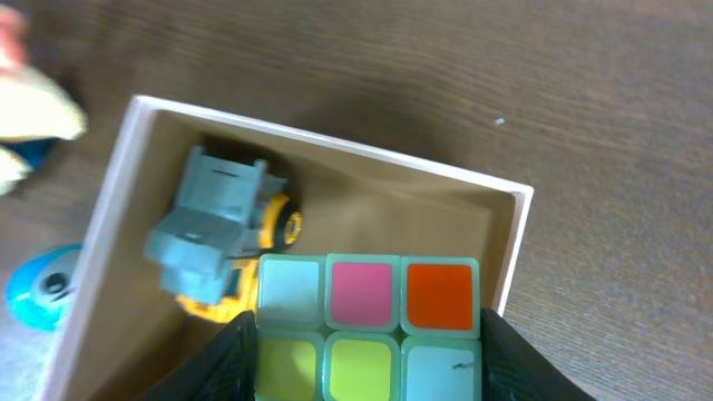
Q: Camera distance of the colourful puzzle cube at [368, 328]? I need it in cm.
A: 8.5
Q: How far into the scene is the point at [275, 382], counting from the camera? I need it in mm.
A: 86
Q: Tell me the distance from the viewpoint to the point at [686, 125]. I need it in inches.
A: 8.9
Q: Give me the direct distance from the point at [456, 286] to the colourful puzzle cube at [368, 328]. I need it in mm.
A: 23
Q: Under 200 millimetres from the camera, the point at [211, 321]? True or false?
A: false
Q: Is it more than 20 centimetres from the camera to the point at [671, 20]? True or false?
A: true
